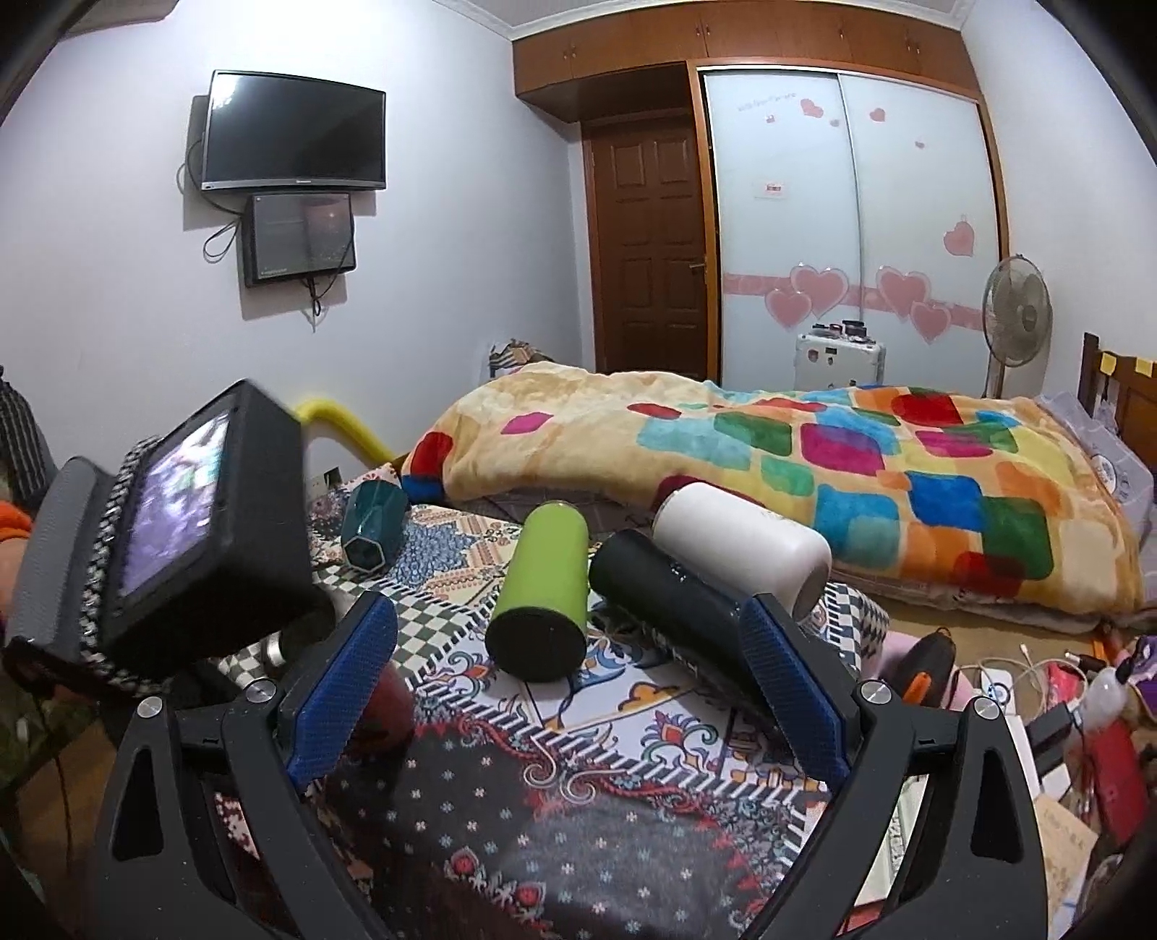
### Jaw opening for the green cup?
Just about 0.058 metres.

### For this image, determine the depth of the colourful quilt at pixel x=930, y=487.
The depth is 0.544 metres.

